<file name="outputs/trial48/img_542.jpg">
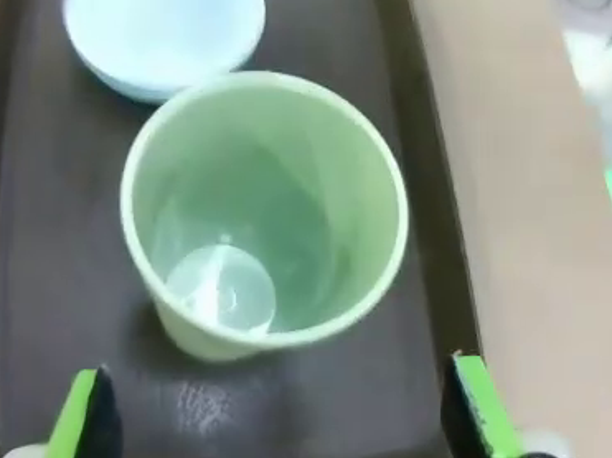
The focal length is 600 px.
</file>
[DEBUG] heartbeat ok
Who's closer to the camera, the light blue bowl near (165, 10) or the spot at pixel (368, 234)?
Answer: The spot at pixel (368, 234)
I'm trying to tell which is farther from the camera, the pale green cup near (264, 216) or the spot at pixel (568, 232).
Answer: The spot at pixel (568, 232)
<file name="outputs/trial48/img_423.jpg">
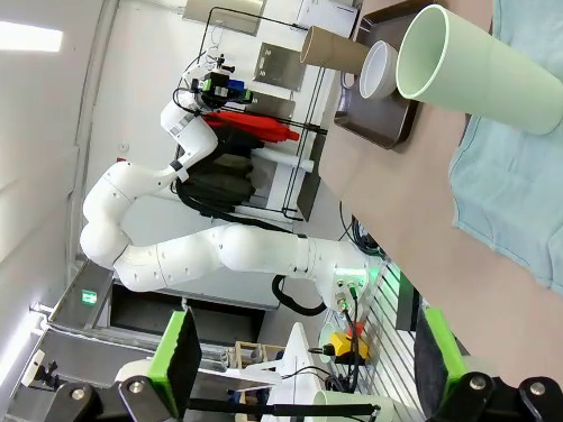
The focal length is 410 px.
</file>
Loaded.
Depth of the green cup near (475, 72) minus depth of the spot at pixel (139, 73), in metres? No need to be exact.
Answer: Approximately -3.61 m
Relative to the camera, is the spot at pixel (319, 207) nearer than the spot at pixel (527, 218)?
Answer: Nope
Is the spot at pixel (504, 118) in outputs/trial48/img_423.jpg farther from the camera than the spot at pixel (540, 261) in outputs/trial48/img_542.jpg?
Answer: Nope
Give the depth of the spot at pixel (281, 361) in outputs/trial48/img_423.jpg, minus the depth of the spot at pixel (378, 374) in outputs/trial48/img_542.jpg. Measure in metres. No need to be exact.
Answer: 1.02 m
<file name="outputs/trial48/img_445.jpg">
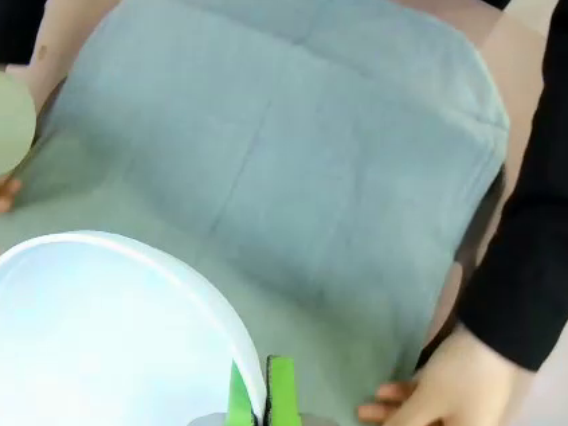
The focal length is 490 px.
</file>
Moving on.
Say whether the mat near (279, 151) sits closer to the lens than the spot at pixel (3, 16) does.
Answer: Nope
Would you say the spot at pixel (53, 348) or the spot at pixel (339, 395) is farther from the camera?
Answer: The spot at pixel (339, 395)
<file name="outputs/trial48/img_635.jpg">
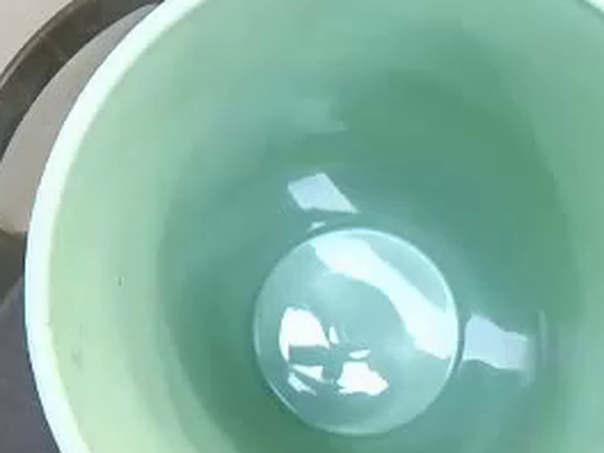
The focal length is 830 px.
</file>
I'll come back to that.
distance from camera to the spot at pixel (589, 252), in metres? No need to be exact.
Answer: Approximately 0.13 m
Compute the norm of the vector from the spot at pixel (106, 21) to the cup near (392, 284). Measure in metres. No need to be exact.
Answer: Approximately 0.12 m
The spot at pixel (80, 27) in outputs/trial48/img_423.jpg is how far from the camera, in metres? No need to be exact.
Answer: Approximately 3.08 m
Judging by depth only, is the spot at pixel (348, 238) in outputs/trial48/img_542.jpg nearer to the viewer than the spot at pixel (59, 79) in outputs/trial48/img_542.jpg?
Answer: Yep
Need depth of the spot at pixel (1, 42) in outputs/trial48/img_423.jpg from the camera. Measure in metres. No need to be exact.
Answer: Approximately 2.04 m
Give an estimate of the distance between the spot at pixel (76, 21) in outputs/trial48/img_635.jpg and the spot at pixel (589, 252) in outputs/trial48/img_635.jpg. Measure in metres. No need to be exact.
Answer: Approximately 0.17 m
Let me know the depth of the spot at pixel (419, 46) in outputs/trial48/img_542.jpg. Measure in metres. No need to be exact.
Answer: Approximately 0.39 m
